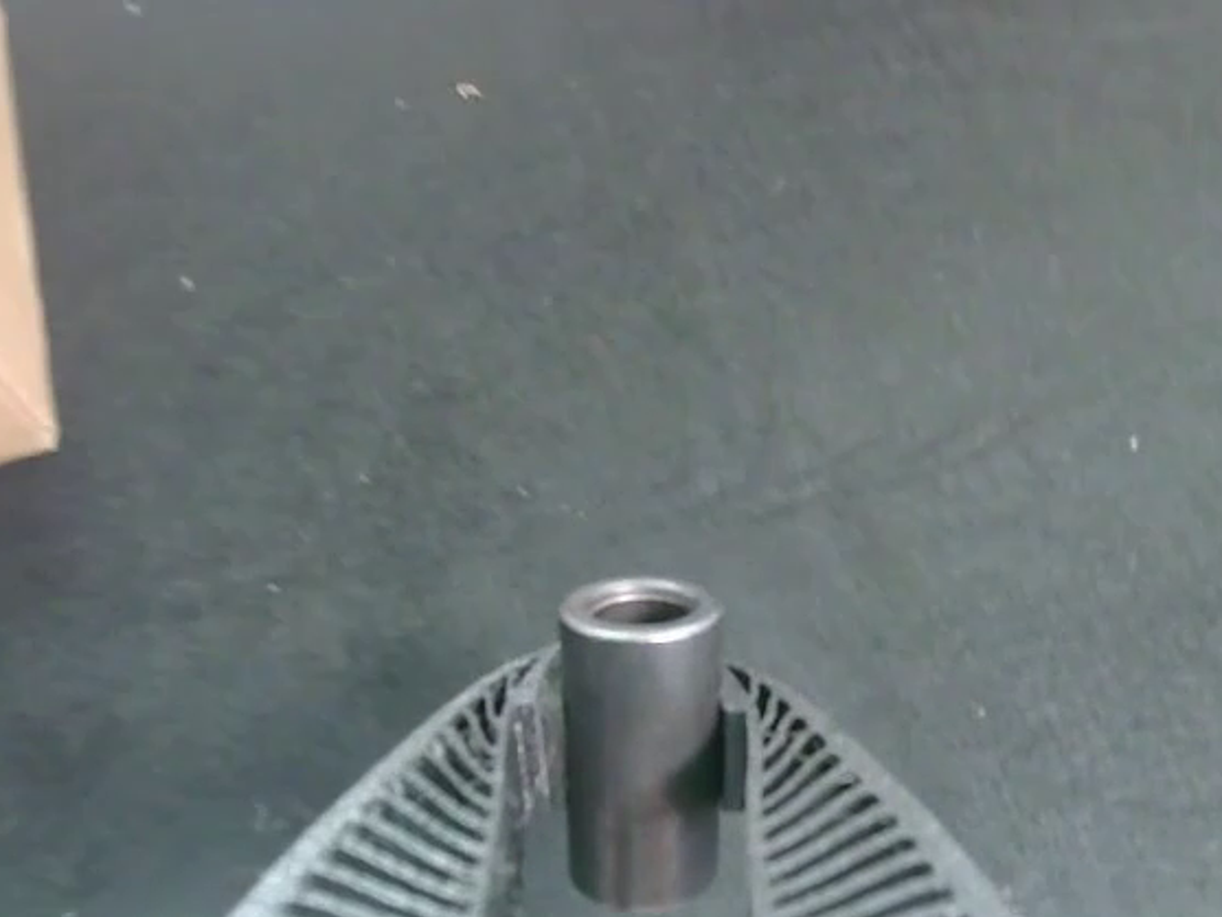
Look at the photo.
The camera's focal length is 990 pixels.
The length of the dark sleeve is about 41 mm.
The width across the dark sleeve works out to 19 mm.
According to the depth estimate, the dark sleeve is 113 mm from the camera.
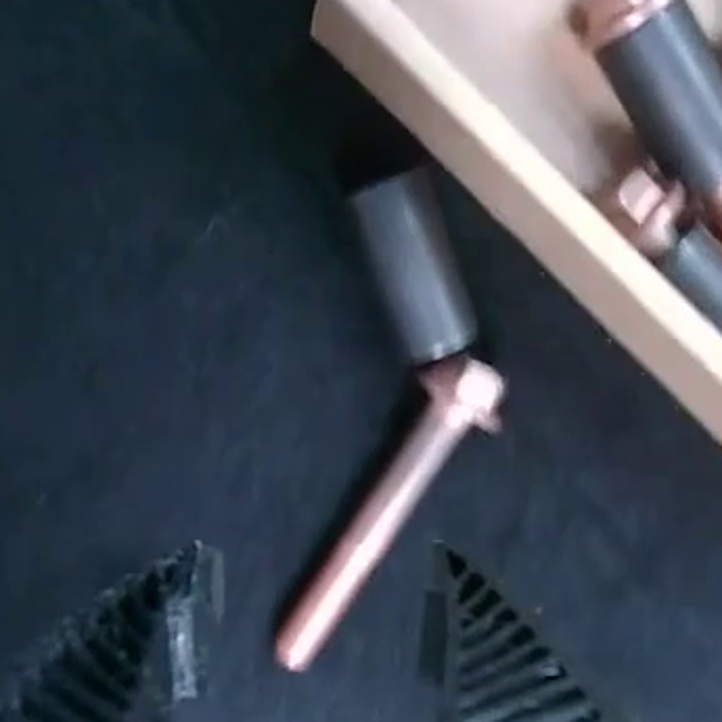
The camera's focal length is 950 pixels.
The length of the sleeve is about 38 mm.
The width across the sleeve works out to 16 mm.
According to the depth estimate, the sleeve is 190 mm from the camera.
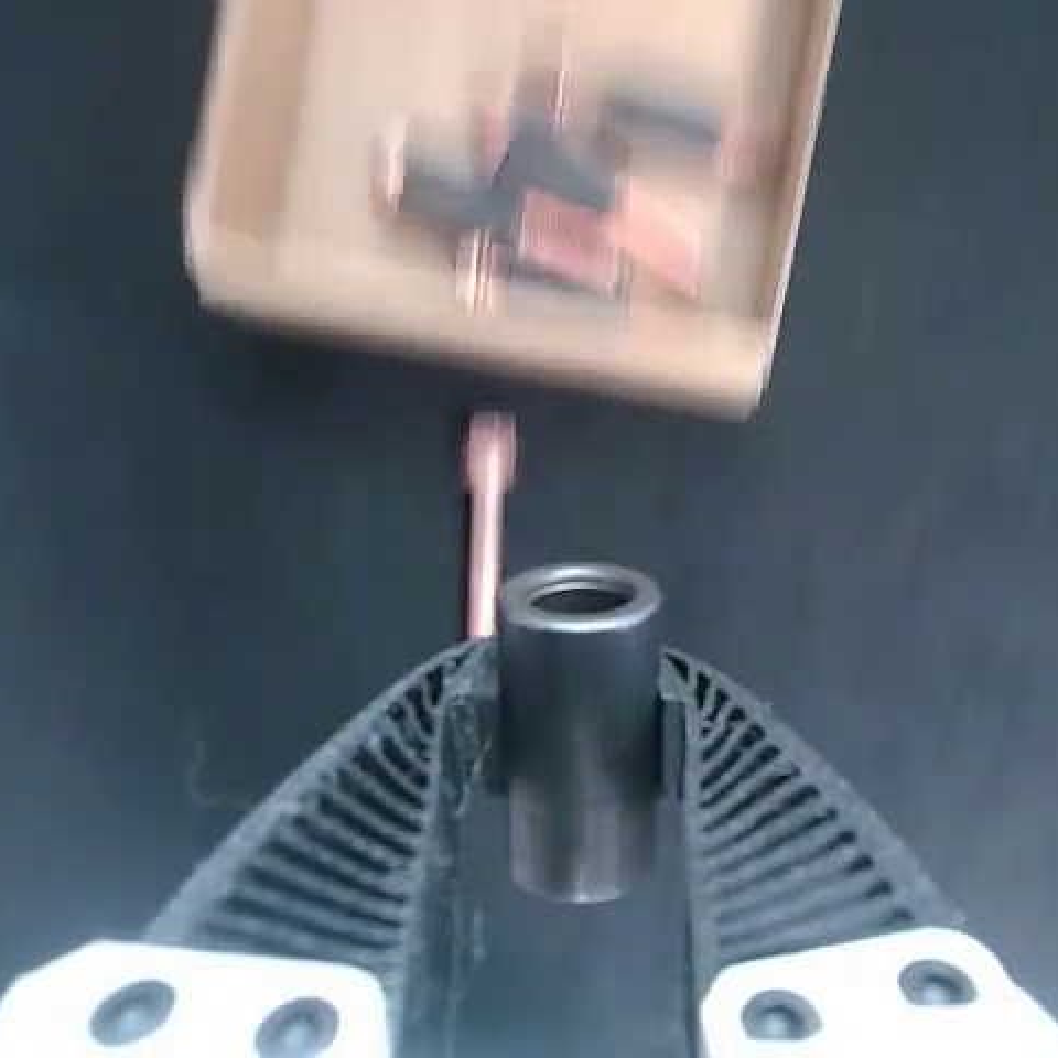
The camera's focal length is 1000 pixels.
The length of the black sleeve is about 42 mm.
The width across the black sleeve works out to 20 mm.
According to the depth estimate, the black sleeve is 119 mm from the camera.
